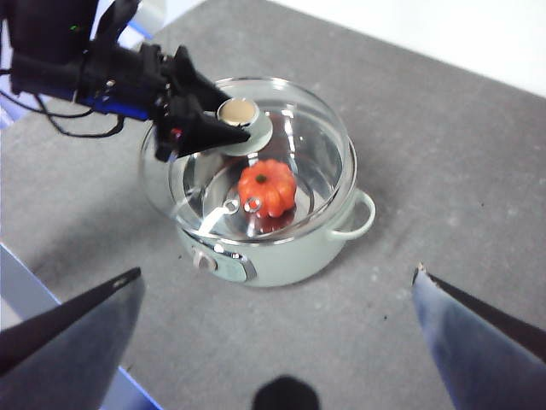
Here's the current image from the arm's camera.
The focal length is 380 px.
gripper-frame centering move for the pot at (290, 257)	1.3 centimeters to the right / 14.8 centimeters down
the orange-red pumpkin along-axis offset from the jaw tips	35.2 centimeters
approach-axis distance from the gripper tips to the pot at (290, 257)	27.9 centimeters
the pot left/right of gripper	right
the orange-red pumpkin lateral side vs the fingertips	left
